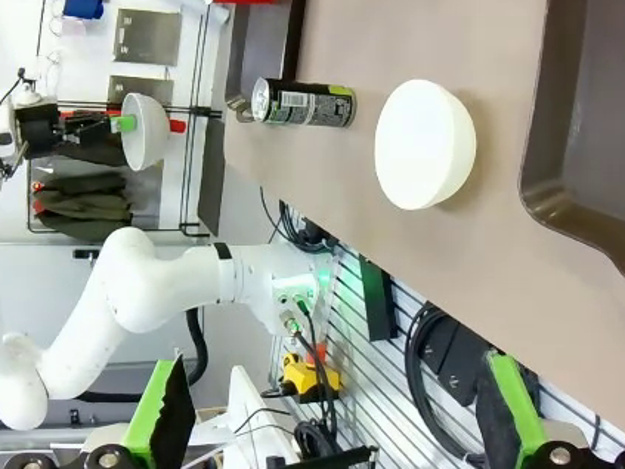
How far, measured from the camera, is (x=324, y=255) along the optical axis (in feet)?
3.179

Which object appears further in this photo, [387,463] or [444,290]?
[387,463]

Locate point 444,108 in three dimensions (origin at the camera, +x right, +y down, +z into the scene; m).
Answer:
(0.106, -0.101, 0.417)

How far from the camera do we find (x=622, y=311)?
325 millimetres

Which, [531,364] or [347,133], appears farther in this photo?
[347,133]

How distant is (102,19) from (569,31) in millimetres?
3765

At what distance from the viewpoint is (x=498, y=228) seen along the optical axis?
0.434 metres

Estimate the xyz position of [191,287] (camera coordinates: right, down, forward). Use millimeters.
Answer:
(-206, 91, 900)

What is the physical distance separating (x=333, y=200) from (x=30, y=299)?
12.992 feet

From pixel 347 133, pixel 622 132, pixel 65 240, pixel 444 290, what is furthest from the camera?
pixel 65 240

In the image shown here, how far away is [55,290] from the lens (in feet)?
12.935

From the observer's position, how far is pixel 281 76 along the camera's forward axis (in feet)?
2.489

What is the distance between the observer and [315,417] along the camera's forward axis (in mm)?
957

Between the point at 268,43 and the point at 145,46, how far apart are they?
3.195 m

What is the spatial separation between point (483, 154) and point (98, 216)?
3873 millimetres

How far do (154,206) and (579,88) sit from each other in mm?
3940

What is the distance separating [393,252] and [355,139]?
5.96 inches

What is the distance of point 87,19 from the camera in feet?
10.911

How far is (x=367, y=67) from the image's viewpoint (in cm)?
60.8

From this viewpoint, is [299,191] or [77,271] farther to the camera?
[77,271]

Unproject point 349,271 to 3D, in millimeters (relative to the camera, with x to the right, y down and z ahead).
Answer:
(61, 61, 887)

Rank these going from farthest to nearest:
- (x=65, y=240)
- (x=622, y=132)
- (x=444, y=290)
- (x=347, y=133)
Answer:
(x=65, y=240), (x=347, y=133), (x=444, y=290), (x=622, y=132)

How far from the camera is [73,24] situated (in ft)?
11.025
